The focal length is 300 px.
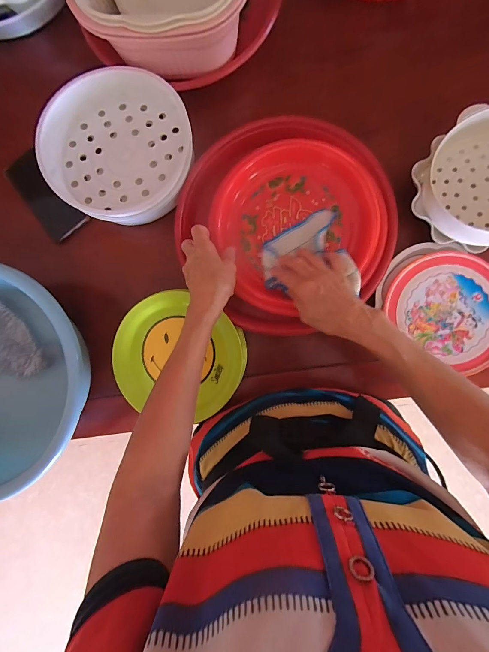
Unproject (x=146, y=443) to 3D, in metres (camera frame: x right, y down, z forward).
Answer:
(-0.098, 0.118, 0.306)

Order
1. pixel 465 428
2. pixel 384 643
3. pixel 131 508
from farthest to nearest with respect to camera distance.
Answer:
pixel 465 428 > pixel 131 508 > pixel 384 643

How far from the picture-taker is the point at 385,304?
438 mm

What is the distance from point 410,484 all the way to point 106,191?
554 mm

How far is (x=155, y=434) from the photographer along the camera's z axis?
311 millimetres

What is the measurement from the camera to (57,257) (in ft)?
1.89

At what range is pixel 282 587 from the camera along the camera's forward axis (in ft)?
0.57

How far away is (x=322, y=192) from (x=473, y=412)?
34.6cm

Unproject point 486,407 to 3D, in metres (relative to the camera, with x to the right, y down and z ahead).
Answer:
(0.235, 0.079, 0.295)

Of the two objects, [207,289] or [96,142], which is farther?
[96,142]

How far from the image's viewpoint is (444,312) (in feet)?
1.42

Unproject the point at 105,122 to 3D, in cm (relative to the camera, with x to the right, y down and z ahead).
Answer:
(-22.8, -33.4, 49.9)

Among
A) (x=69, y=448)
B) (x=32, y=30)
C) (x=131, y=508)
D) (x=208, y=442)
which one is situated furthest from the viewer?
(x=69, y=448)

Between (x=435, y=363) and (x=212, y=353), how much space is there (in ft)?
0.95

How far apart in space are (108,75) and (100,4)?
8.1cm

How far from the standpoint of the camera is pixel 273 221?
468mm

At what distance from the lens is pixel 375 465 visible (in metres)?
0.30

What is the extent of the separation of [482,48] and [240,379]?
648 millimetres

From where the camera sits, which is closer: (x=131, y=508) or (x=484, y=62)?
(x=131, y=508)

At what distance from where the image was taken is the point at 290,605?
0.546 ft

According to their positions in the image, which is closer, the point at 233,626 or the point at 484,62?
the point at 233,626

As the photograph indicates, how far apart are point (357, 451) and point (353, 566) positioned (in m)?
0.13

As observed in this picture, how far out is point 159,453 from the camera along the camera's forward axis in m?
0.30
